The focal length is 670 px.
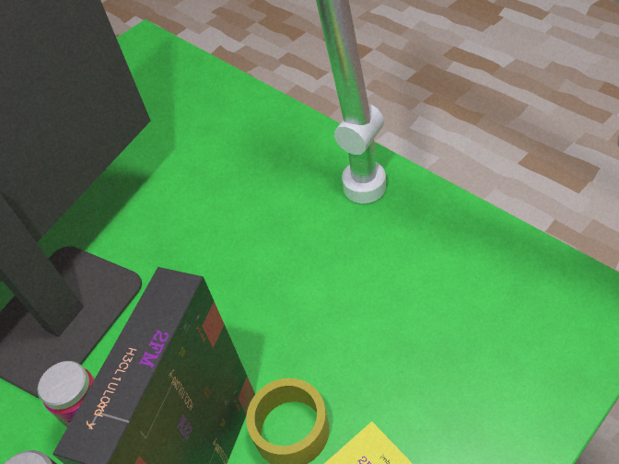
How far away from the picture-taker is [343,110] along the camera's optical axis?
3.070 ft

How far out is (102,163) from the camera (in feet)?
3.18

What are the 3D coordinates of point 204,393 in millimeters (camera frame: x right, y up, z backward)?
(-113, -173, -721)

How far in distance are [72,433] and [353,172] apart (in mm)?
587

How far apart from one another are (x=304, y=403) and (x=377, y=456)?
120 millimetres

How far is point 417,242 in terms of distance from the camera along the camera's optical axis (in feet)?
3.27

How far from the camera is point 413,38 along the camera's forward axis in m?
2.31

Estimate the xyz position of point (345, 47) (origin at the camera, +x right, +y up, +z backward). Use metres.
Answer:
(0.047, 0.236, -0.853)

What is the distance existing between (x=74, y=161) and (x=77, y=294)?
0.21 m

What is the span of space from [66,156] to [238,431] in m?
0.43

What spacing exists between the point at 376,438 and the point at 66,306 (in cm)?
47.2

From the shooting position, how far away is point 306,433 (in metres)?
0.84

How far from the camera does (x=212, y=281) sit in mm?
1002

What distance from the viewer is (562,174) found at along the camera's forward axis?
6.057ft

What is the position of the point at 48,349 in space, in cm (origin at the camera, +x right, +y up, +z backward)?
(-36.6, -16.5, -95.3)

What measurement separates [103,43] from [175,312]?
17.33 inches

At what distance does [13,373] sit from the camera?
36.85 inches

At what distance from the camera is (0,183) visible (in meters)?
0.82
